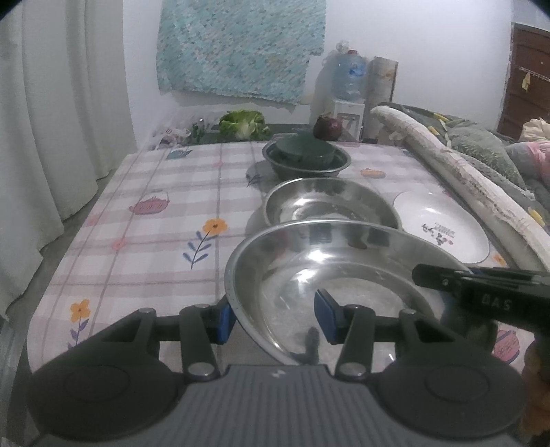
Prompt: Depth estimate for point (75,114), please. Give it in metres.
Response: 1.041 metres

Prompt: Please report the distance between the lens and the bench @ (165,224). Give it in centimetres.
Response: 36.4 centimetres

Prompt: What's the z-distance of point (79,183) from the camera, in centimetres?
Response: 115.5 centimetres

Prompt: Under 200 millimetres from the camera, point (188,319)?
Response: yes

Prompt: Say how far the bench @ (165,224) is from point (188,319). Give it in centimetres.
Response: 31.2 centimetres

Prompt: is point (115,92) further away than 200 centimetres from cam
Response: no

